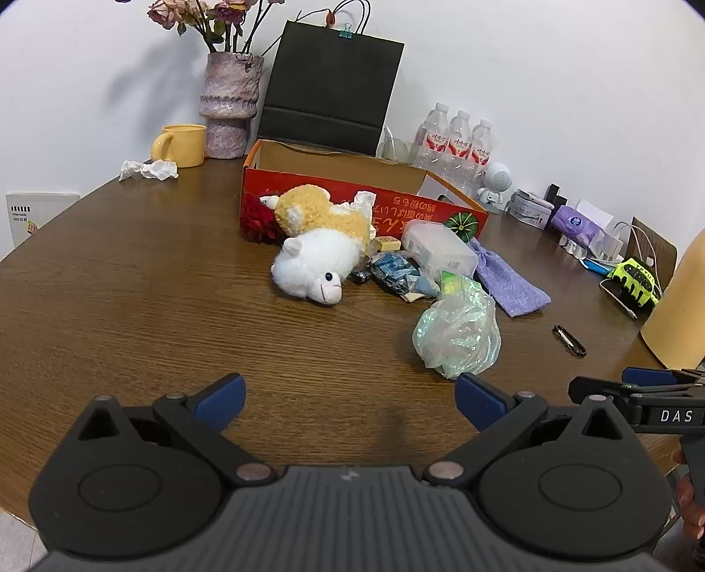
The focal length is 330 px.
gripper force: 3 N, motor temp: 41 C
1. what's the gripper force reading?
The gripper force is 3 N.
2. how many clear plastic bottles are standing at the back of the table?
There are three clear plastic bottles.
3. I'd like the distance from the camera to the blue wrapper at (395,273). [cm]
32.2 centimeters
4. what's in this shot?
A dark wood table with a red box, plush toys, a black paper bag, a vase of flowers, water bottles and assorted small items, with a black gripper in the foreground.
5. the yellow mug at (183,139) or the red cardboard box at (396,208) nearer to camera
the red cardboard box
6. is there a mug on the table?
Yes, a yellow one.
